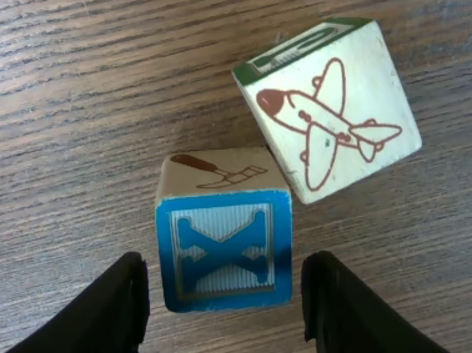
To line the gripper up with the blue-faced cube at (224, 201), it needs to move 0.1cm left.
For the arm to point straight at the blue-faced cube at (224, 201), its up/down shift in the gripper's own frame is 2.0cm up.
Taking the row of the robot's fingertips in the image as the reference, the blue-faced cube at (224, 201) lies above it.
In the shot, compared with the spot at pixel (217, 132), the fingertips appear lower.
